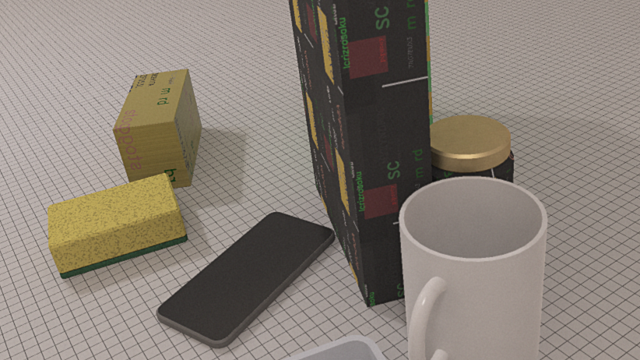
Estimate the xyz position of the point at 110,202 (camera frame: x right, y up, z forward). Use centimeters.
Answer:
(-19.5, -2.1, 63.3)

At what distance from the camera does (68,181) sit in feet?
2.47

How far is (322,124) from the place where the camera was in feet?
1.78

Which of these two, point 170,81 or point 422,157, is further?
point 170,81

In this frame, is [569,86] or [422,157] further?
[569,86]

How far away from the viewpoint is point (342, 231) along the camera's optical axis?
56.2cm

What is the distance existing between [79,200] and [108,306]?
0.415 feet

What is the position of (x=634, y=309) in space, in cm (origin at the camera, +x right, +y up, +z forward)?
(22.9, -9.4, 49.0)

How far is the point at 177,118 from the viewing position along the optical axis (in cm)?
68.7

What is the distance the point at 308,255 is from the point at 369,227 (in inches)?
4.12

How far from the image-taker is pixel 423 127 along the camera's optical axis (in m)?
0.45

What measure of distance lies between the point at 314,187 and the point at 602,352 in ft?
1.04

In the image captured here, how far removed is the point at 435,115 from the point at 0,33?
0.89 metres

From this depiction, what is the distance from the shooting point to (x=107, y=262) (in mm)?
610

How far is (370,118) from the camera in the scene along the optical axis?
44.2 cm

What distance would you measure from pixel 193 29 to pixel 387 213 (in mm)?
765

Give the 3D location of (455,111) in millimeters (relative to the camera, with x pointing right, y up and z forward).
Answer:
(157, 79, 782)

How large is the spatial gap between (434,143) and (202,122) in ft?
1.38

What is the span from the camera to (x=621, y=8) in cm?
99.4

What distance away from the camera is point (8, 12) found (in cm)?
137.5
